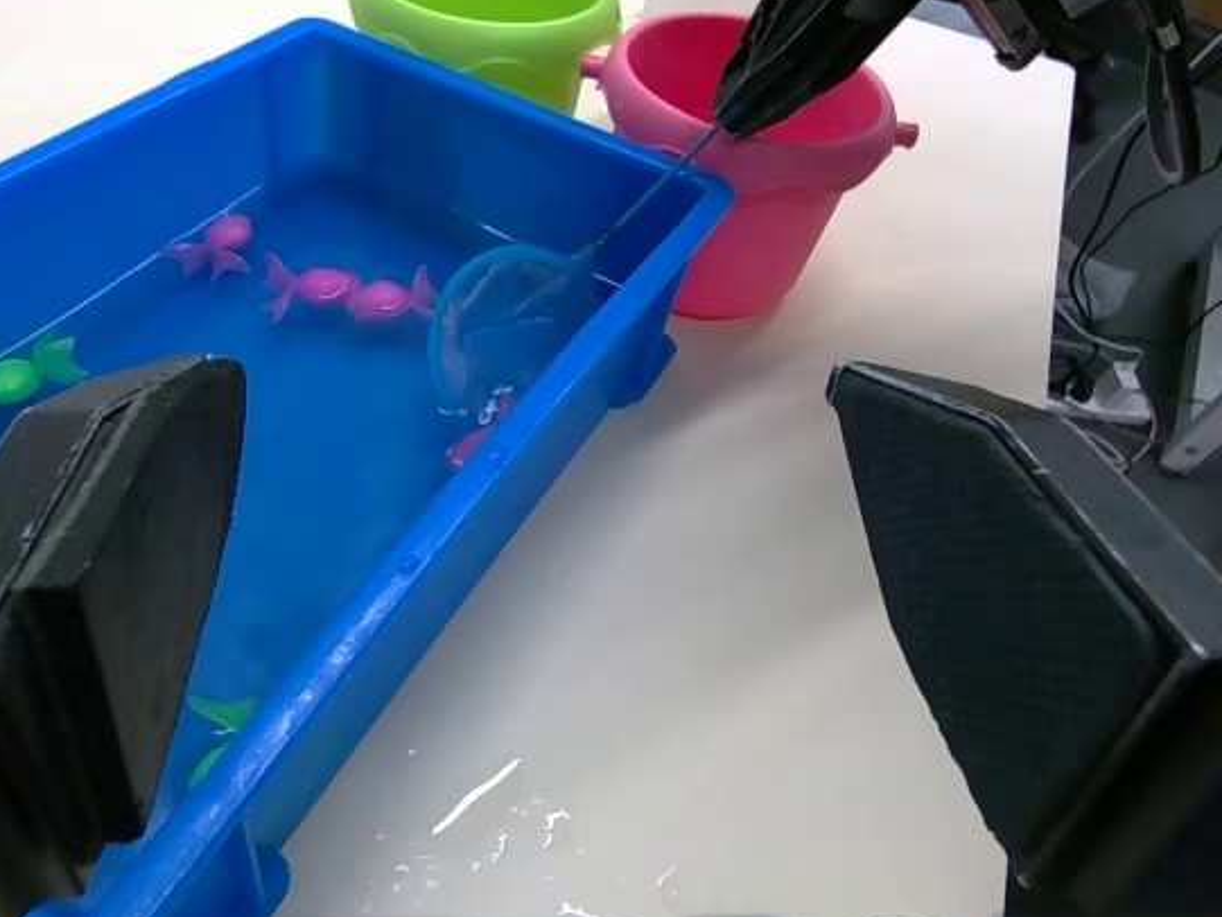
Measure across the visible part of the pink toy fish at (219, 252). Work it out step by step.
True span ≈ 3.0 cm
Edges: (183, 272), (251, 235)
Span in the image = √((251 - 183)² + (272 - 235)²) = 77 px
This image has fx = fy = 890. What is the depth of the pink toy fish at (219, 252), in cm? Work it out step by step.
Distance from the camera = focal length · true span / span in the image = 890 · 3.0 / 77 = 34.7 cm
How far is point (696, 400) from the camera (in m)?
0.337
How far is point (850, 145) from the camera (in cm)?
29.0
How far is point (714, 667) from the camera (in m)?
0.265
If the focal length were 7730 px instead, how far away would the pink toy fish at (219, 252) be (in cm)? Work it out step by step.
Distance from the camera = focal length · true span / span in the image = 7730 · 3.0 / 77 = 301.2 cm
